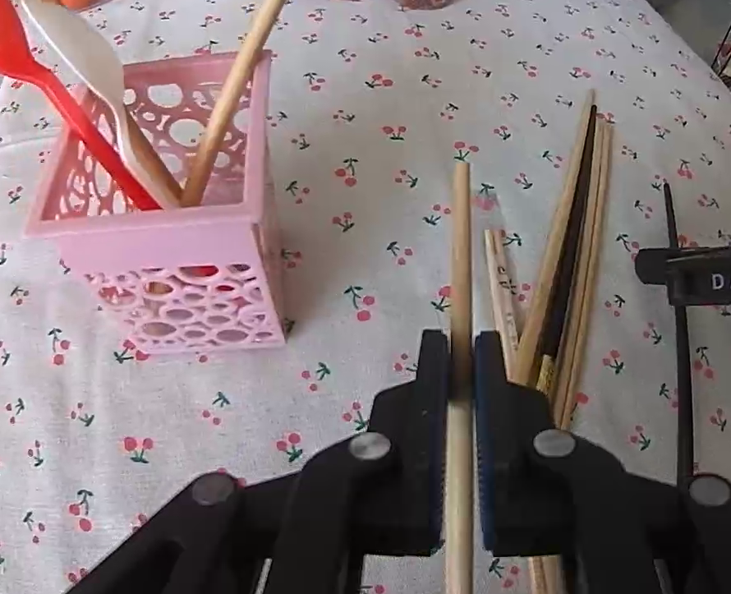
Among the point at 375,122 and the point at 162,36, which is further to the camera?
the point at 162,36

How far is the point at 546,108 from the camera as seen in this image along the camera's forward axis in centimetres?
29.7

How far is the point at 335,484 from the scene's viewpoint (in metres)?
0.075

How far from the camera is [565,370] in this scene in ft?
0.690

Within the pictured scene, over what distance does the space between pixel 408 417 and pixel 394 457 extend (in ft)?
0.036

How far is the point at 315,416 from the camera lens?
0.206m

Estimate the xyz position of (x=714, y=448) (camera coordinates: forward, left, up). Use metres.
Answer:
(0.193, -0.161, -0.081)

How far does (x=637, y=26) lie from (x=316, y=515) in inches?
18.43

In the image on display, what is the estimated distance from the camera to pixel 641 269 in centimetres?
23.0

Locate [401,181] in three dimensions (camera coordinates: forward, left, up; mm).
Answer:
(264, -19, 61)

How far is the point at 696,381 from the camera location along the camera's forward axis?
211 millimetres

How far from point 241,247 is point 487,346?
7.8 cm

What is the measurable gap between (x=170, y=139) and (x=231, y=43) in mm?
164

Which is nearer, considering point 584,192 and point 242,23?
point 584,192

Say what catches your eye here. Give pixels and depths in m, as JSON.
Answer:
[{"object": "table", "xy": [400, 48], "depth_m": 0.315}, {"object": "pink basket", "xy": [170, 229], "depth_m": 0.135}, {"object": "wooden chopstick", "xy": [459, 278], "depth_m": 0.154}]

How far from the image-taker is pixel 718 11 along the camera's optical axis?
0.925 m

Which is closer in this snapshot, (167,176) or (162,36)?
(167,176)

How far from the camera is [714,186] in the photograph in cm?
27.2
